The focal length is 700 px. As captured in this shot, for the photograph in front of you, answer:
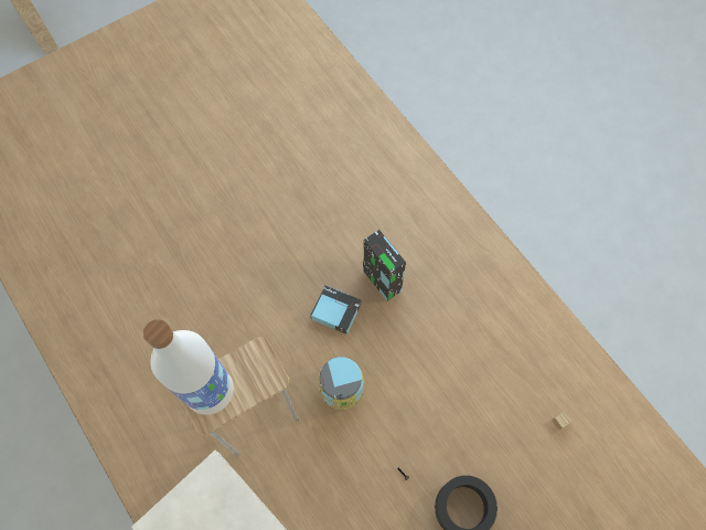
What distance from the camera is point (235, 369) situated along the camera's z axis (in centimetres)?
109.4

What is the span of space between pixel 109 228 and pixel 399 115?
0.70 m

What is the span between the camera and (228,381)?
41.06 inches

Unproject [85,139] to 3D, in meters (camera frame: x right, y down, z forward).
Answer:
(-0.612, -0.287, 1.619)

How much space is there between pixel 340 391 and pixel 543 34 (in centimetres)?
184.9

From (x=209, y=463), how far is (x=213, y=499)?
0.07 metres

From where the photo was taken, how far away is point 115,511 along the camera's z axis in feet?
6.41

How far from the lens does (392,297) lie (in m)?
1.46

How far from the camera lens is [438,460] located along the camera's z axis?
4.381 feet

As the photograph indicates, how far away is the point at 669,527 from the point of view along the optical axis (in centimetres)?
128.4

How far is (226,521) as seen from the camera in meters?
1.25

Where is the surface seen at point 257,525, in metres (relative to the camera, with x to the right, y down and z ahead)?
(-0.170, 0.463, 1.248)

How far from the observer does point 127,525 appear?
6.367 feet

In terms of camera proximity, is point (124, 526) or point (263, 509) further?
point (124, 526)

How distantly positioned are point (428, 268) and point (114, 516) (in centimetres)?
116.5

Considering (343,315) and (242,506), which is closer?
(242,506)

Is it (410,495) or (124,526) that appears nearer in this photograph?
(410,495)
